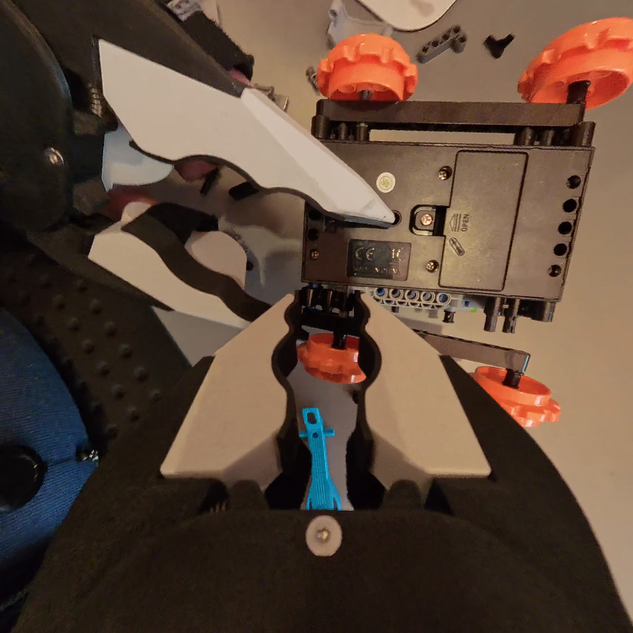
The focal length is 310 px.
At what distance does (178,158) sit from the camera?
0.350ft

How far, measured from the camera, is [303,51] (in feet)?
0.802

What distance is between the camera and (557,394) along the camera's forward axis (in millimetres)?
207

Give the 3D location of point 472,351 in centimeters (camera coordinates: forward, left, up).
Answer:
(13.1, -6.9, -1.6)

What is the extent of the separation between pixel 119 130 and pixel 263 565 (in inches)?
5.61

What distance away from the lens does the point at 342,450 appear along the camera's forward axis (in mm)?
232

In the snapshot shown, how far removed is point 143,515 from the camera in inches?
2.19

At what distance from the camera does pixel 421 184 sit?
0.389ft

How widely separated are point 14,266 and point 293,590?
0.332 metres

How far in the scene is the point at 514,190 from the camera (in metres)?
0.113

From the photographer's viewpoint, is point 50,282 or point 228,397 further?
point 50,282

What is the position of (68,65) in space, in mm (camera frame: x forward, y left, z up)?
(95, 72, 73)

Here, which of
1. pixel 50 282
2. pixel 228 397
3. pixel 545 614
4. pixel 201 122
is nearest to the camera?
pixel 545 614

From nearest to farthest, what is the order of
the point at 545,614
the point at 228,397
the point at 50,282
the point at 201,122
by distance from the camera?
the point at 545,614 → the point at 228,397 → the point at 201,122 → the point at 50,282

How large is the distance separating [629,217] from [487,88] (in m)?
0.133

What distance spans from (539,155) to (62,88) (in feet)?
0.516

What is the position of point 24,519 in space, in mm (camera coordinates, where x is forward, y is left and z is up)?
(172, 160, -112)

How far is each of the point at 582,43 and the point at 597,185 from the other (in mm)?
144

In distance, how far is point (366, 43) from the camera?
0.365 ft

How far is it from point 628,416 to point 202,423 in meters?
0.275

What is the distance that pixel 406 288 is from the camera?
12.5 centimetres

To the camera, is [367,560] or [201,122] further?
[201,122]

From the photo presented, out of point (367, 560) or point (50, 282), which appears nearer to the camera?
point (367, 560)
